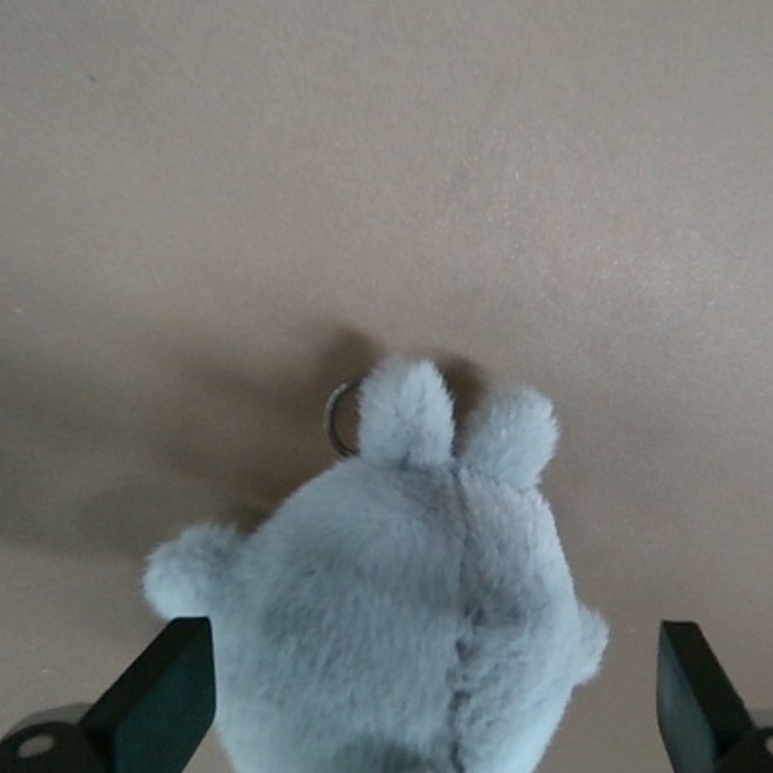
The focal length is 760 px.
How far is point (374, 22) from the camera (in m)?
0.169
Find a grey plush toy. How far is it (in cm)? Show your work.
Position in the image: (402, 624)
Endpoints: (237, 769), (550, 509)
Apparent size = √((550 - 237)² + (769 - 509)²) = 407 px
Physical size ≈ 8.8 cm
Depth = focal length · physical size / apparent size = 760 · 8.8 / 407 = 16.4 cm
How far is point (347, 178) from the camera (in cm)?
17.8
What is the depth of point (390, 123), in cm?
17.7
